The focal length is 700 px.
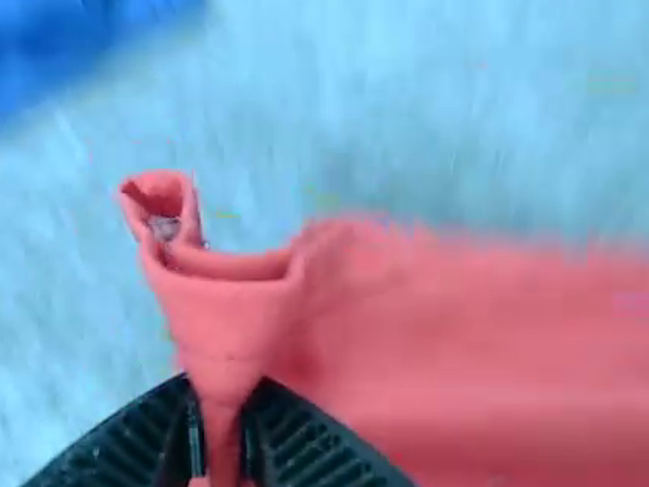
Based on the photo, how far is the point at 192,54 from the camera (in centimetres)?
25.8

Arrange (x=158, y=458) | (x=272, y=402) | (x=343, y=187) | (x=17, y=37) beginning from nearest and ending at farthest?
(x=158, y=458), (x=272, y=402), (x=17, y=37), (x=343, y=187)

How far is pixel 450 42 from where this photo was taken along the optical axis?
0.272m

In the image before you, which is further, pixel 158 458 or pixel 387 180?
pixel 387 180

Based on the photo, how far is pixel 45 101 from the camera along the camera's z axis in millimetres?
249

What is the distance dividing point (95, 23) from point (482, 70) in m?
0.143

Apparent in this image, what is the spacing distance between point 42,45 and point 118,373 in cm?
11.8

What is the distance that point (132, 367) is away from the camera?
25.1 cm

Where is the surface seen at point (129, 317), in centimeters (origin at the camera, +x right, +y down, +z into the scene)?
(-7.1, 2.7, 25.1)

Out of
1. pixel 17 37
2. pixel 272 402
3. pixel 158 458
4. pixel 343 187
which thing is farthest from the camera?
pixel 343 187

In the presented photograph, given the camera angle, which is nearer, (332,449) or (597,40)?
(332,449)

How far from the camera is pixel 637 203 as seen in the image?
0.281 metres

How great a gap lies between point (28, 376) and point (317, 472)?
0.585 feet

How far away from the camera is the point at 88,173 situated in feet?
0.825

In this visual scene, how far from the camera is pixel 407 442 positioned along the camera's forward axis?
0.696ft

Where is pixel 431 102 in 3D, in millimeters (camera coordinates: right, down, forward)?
(40, -52, 270)

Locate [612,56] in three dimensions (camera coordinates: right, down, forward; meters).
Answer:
(0.108, -0.070, 0.281)

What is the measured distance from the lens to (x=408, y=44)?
0.270 m

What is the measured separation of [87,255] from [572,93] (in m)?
0.191

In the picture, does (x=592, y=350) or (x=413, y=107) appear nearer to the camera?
(x=592, y=350)

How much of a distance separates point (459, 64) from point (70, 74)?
0.144m

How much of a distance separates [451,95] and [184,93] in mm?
100

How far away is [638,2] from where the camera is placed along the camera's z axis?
0.283m
